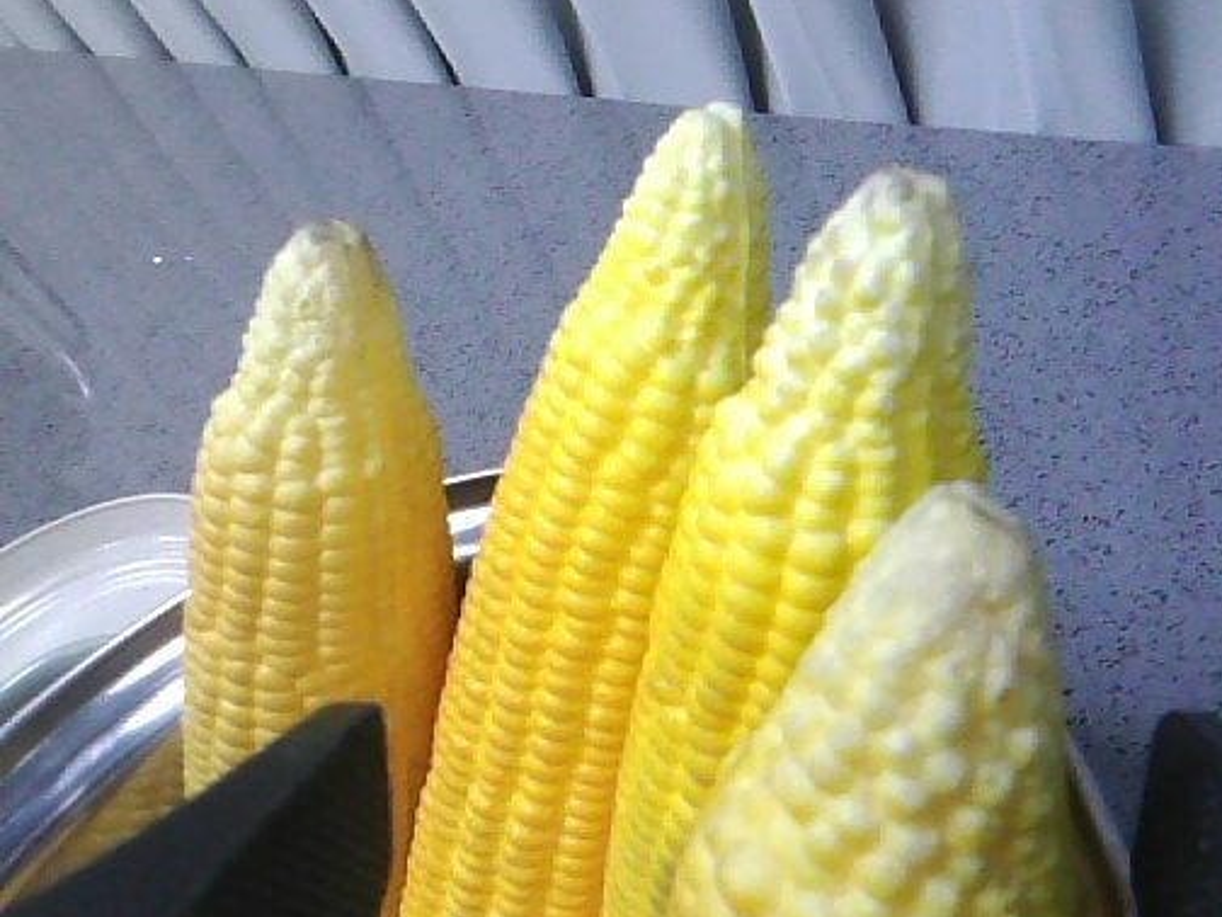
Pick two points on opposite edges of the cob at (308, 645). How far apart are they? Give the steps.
Actual size ≈ 4.5 cm
Endpoints: (188, 638), (444, 654)
Size in pixels = sqrt((444 - 188)^2 + (654 - 638)^2) = 256 px
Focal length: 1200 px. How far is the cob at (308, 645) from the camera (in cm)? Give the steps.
Distance from the camera = focal length * actual size / size in pixels = 1200 * 4.5 / 256 = 21.1 cm
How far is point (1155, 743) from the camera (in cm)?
11.9
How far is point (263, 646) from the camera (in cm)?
20.6
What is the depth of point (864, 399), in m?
0.133
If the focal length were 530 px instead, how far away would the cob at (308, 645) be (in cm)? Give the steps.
Distance from the camera = focal length * actual size / size in pixels = 530 * 4.5 / 256 = 9.3 cm
